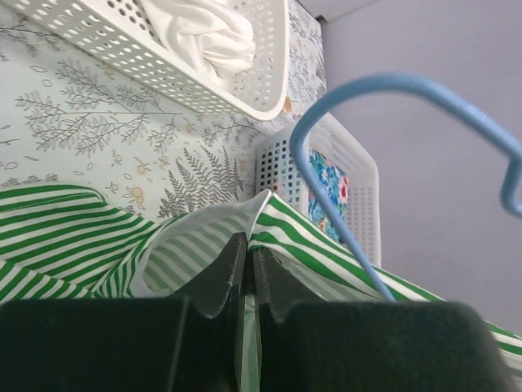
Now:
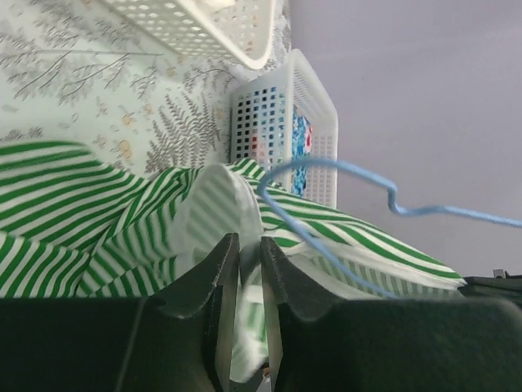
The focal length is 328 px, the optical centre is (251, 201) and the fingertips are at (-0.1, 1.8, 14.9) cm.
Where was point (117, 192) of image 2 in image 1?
[124, 232]
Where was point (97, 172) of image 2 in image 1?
[103, 212]
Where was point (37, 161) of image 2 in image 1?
[47, 201]
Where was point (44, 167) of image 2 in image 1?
[53, 206]
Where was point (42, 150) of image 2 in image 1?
[53, 192]
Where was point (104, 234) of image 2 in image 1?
[106, 272]
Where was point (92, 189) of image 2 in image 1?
[98, 229]
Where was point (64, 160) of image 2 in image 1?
[71, 201]
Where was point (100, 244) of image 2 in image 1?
[101, 283]
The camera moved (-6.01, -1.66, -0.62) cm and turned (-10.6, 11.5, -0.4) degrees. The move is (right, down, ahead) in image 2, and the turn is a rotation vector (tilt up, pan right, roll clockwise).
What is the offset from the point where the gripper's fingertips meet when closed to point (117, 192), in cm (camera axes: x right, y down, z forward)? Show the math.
Same point in image 1: (124, 232)
Lens distortion: small
Without the rotation = (124, 232) rotated by (10.6, -11.5, 0.4) degrees = (41, 170)
Disparity in x = 41 − 117 = -76 px
Pixels from centre = 41 − 251 = -210 px
Depth = (focal length × move right − pixels from centre × move ahead) ÷ disparity = (328 × (-6.01) − (-210) × (-0.62)) ÷ (-76) = (-1971.28 − 130.2) ÷ (-76) = -2101.48 ÷ (-76) = 27.7 cm
Right of the camera = (x − centre x) × depth ÷ focal length = (117 − 251) × 27.7 ÷ 328 = -11.3 cm
Down from the camera = (y − centre y) × depth ÷ focal length = (192 − 201) × 27.7 ÷ 328 = -0.8 cm
Offset = (right, down, depth) − fingertips = (-11.3, -0.8, 27.7) − (-0.1, 1.8, 14.9) = (-11.2, -2.6, 12.8) cm
Between the fingers? no
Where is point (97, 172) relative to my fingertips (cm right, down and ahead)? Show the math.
Same point in image 1: (103, 212)
Lens distortion: small
Without the rotation = (103, 212) rotated by (10.6, -11.5, 0.4) degrees = (12, 147)
Disparity in x = 12 − 97 = -85 px
Pixels from centre = 12 − 251 = -239 px
Depth = (focal length × move right − pixels from centre × move ahead) ÷ disparity = (328 × (-6.01) − (-239) × (-0.62)) ÷ (-85) = (-1971.28 − 148.18) ÷ (-85) = -2119.46 ÷ (-85) = 24.9 cm
Right of the camera = (x − centre x) × depth ÷ focal length = (97 − 251) × 24.9 ÷ 328 = -11.7 cm
Down from the camera = (y − centre y) × depth ÷ focal length = (172 − 201) × 24.9 ÷ 328 = -2.2 cm
Offset = (right, down, depth) − fingertips = (-11.7, -2.2, 24.9) − (-0.1, 1.8, 14.9) = (-11.6, -4.0, 10.0) cm
Between the fingers? no
